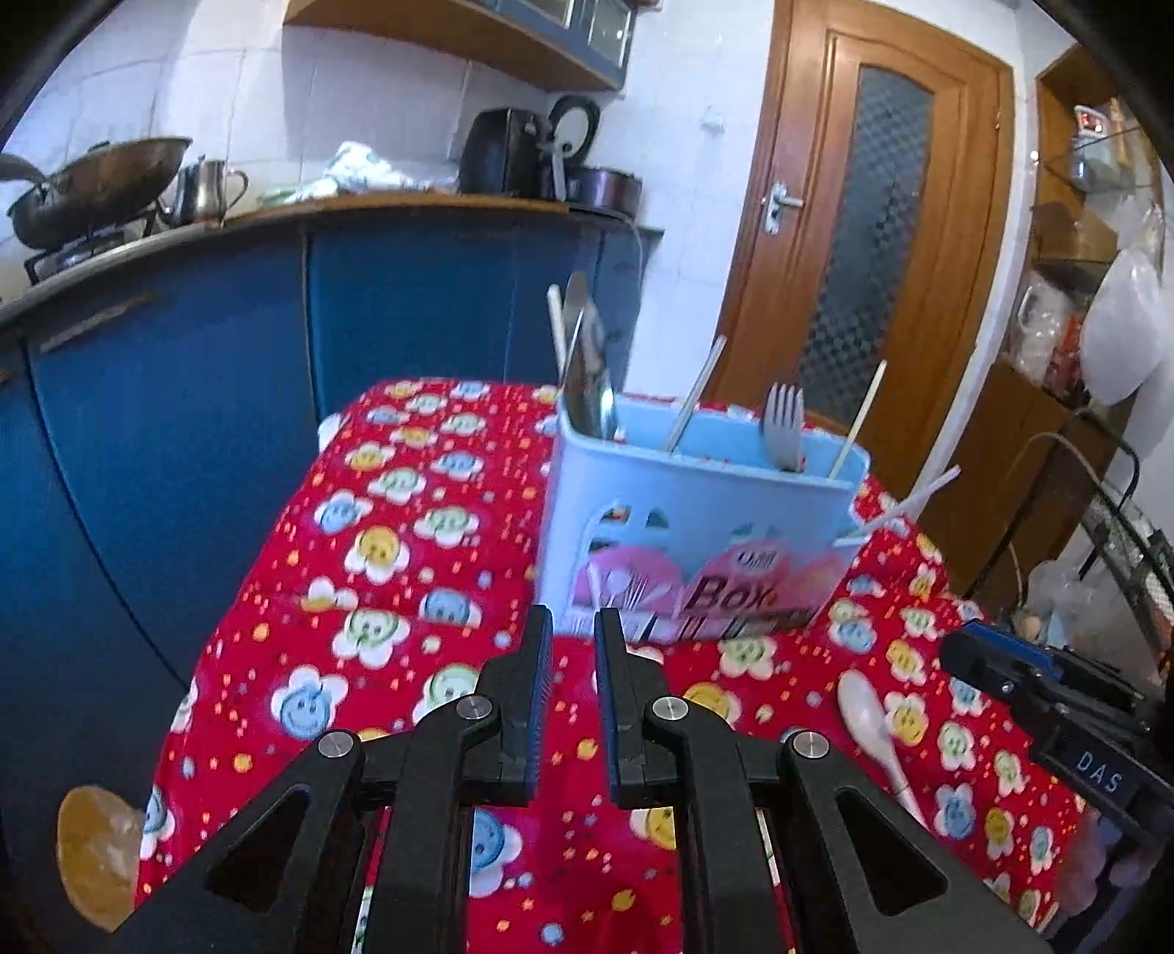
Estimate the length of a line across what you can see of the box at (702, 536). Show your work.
Physical size ≈ 12.6 cm
Edge pixels: (690, 639), (717, 412)
Size in pixels = sqrt((717 - 690)^2 + (639 - 412)^2) = 229 px
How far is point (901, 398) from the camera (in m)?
1.19
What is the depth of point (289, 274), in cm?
42.4
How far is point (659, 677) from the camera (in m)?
0.09
